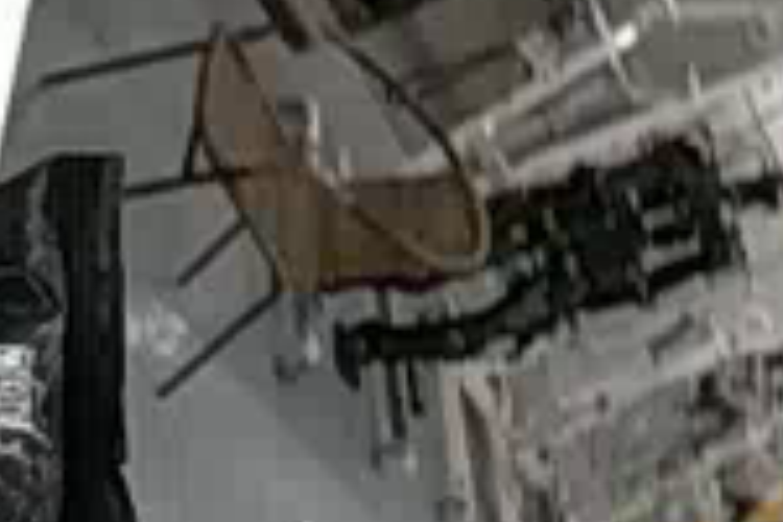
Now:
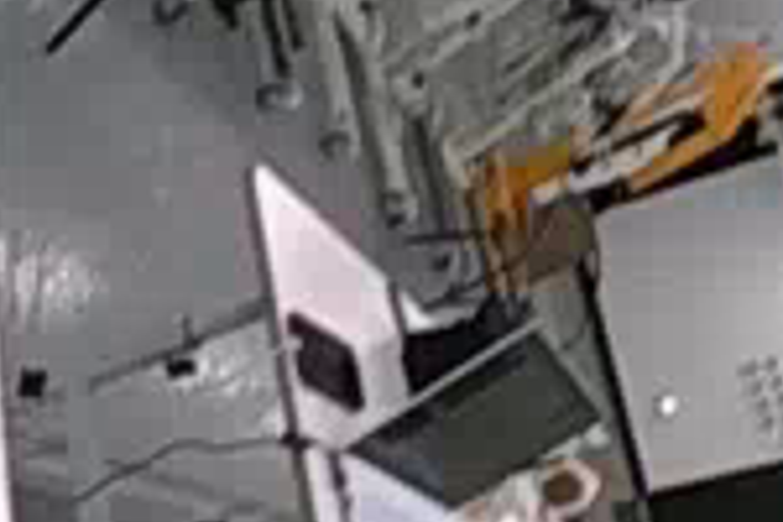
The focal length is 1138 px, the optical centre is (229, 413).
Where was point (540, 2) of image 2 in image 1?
[670, 392]
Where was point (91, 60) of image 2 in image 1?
[200, 407]
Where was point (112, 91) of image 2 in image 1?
[221, 438]
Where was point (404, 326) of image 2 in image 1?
out of view
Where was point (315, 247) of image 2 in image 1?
out of view
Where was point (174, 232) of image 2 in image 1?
out of view
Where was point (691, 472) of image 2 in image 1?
out of view
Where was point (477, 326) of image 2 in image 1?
out of view
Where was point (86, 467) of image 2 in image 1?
out of view
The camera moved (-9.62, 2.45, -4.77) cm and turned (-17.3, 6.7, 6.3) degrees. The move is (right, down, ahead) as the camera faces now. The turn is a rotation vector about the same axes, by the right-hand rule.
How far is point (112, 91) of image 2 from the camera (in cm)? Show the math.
In image 1: (221, 438)
Lens distortion: small
With the camera's turn undone = (221, 438) rotated by (17.3, -6.7, -6.3) degrees = (67, 93)
Parallax in x = 67 − 112 = -45 px
Pixels from centre = 67 − 229 = -162 px
Depth = (focal length × move right − pixels from centre × move ahead) / parallax = (1138 × (-9.62) − (-162) × (-4.77)) / (-45) = (-10947.56 − 772.74) / (-45) = -11720.3 / (-45) = 260.5 cm
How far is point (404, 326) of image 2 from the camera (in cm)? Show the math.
In image 1: out of view, so can't triangulate
Depth by eye ≈ 153.1 cm
